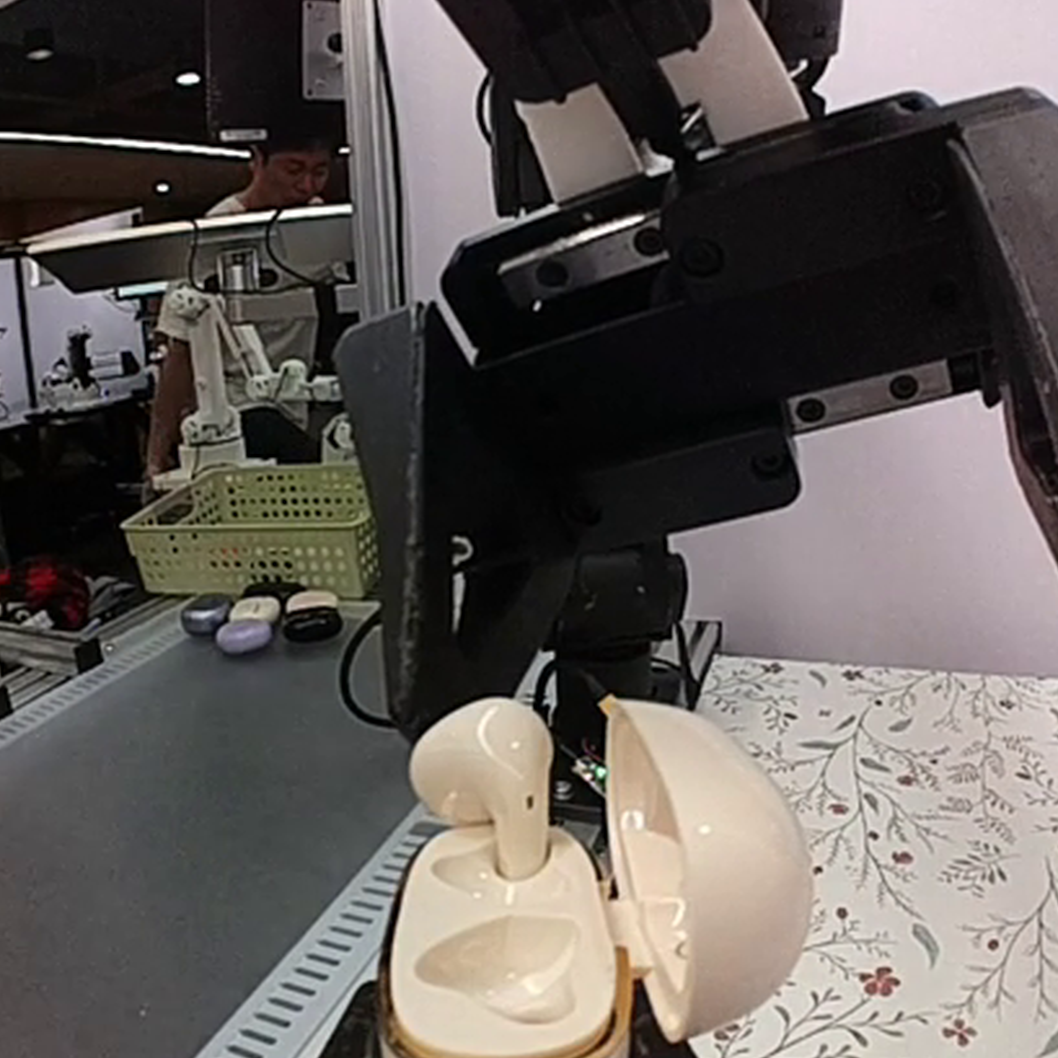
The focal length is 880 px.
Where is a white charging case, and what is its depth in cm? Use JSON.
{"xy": [510, 981], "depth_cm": 7.6}
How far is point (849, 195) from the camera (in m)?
0.124
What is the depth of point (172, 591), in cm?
91.7
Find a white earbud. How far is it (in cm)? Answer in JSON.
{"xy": [482, 761], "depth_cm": 10.0}
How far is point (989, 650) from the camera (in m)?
0.660
